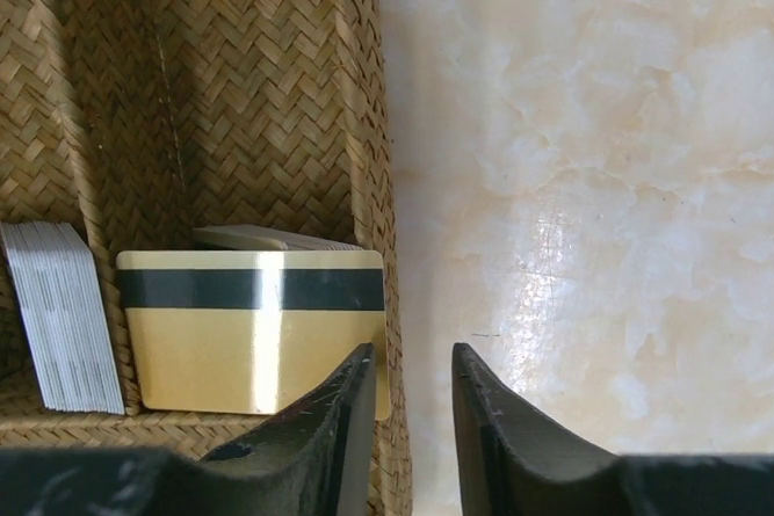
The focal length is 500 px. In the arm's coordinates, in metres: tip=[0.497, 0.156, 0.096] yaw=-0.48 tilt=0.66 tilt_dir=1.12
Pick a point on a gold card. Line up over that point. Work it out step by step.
Gold card: at (247, 319)
Going straight down, the gripper lands at: (420, 295)
Error right in the image ~ -0.050 m
Error up in the image ~ 0.008 m (as if seen from straight overhead; perspective puts the point's pixel below the landing spot)
Image right, in the arm's axes = (cos(yaw), sin(yaw)) = (cos(-0.48), sin(-0.48)) = (0.887, -0.462)
Image up, in the arm's axes = (-sin(yaw), cos(yaw)) = (0.462, 0.887)
Move = error right * image right + error up * image up = -0.050 * (0.887, -0.462) + 0.008 * (0.462, 0.887) = (-0.041, 0.030) m
New position = tip + move = (0.497, 0.156) + (-0.041, 0.030) = (0.456, 0.186) m
Length of the move = sqrt((-0.041)**2 + 0.030**2) = 0.051 m
Lined up before moving (within 0.02 m)? 0.051 >= 0.02, so no
